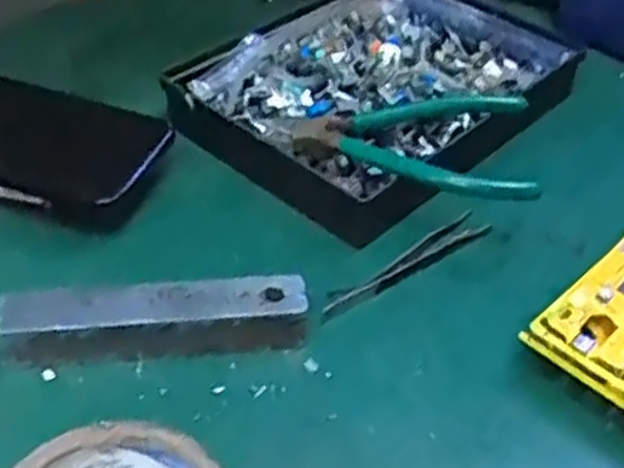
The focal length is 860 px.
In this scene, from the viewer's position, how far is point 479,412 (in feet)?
1.279

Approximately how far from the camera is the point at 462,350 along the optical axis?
1.373ft

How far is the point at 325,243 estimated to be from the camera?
1.548 ft

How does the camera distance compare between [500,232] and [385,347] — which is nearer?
[385,347]

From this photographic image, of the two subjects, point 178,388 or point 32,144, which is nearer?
point 178,388

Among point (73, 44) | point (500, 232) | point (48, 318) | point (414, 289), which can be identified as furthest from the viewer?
point (73, 44)

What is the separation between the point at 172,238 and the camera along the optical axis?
1.546ft

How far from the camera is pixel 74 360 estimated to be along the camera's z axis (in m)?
0.401

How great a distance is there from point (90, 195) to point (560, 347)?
261mm

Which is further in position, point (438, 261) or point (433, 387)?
point (438, 261)

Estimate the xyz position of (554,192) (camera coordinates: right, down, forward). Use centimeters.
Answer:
(14.8, -2.5, 51.9)

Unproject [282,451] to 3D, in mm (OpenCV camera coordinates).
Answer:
(-13, 94, 373)

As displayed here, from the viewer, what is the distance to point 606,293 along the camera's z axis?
40.2 cm

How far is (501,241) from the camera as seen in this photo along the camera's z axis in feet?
1.574

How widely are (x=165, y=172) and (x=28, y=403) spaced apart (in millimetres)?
166

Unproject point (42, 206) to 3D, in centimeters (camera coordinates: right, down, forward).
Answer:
(-14.8, -1.5, 47.7)

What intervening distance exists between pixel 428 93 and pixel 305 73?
0.080m

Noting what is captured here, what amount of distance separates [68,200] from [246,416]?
16.9cm

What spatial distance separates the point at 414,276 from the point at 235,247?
9.9 centimetres

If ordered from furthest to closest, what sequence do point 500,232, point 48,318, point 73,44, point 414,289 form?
point 73,44
point 500,232
point 414,289
point 48,318

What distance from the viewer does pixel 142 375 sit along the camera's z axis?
0.400m

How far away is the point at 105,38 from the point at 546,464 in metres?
0.413

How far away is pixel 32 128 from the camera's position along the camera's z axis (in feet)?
1.579
